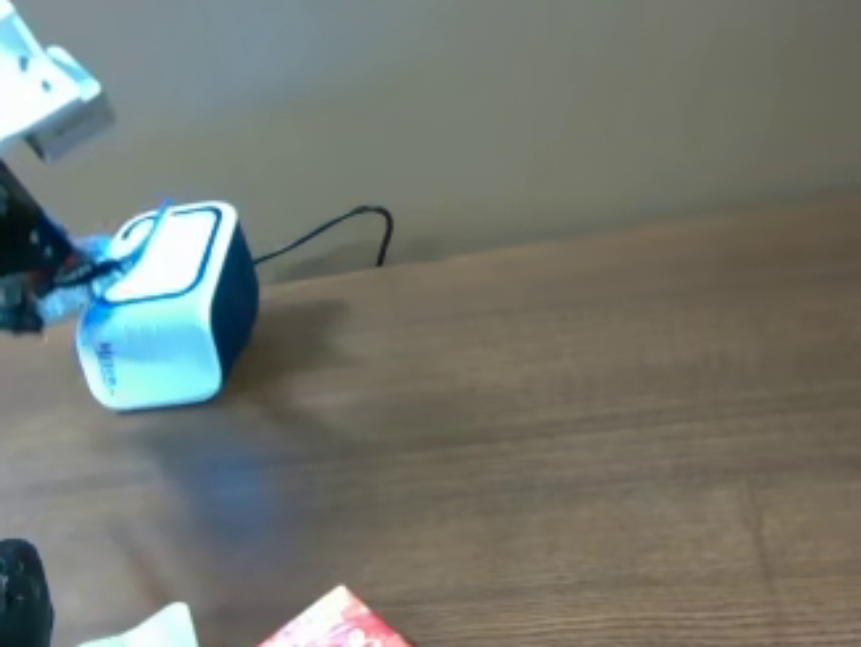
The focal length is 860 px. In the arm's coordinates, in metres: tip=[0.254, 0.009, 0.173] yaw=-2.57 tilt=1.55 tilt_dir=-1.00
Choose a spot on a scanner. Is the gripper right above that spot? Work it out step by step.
Scanner: at (167, 307)
Going straight down, the gripper lands: below the picture
Gap right in the picture ≈ -0.205 m
Gap up in the picture ≈ 0.376 m
Picture right, in the arm's axes = (cos(yaw), sin(yaw)) = (cos(-2.57), sin(-2.57)) = (-0.841, -0.541)
Picture up, in the arm's axes = (-sin(yaw), cos(yaw)) = (0.541, -0.841)
Move = gap right · picture right + gap up · picture up = -0.205 · (-0.841, -0.541) + 0.376 · (0.541, -0.841) = (0.376, -0.205) m
New position = tip + move = (0.254, 0.009) + (0.376, -0.205) = (0.630, -0.196) m
Length of the move = √(0.376² + (-0.205)²) = 0.428 m
Lined up (within 0.02 m)? 0.428 ≥ 0.02, so no
